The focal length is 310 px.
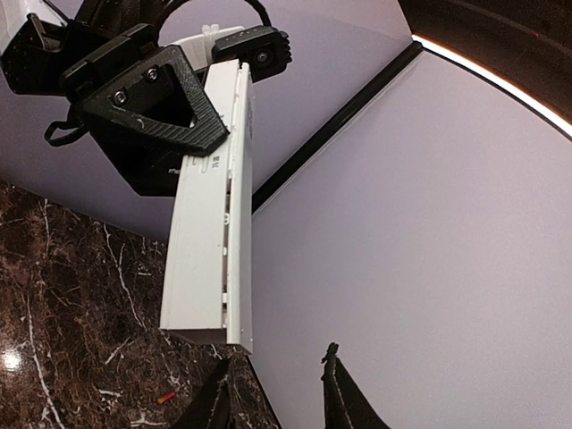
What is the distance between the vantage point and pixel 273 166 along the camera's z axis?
88.5 cm

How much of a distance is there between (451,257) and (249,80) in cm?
57.9

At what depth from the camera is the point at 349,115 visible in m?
0.844

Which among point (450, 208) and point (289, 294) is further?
point (289, 294)

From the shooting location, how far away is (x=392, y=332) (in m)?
0.580

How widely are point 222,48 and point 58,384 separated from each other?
18.95 inches

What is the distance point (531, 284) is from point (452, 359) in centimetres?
21.5

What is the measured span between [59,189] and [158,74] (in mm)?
641

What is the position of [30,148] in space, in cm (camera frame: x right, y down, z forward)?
(-52.9, -14.2, 49.7)

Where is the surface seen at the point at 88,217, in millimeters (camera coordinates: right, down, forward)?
(-448, 6, 633)

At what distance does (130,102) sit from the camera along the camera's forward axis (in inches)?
5.38

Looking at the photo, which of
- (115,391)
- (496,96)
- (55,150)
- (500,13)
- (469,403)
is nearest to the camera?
(115,391)

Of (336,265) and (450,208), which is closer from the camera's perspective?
(450,208)

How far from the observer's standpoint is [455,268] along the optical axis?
55.2 centimetres

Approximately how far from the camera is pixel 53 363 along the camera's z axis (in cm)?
34.0

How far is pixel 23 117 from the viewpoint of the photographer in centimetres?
44.9

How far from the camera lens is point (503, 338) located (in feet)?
1.449
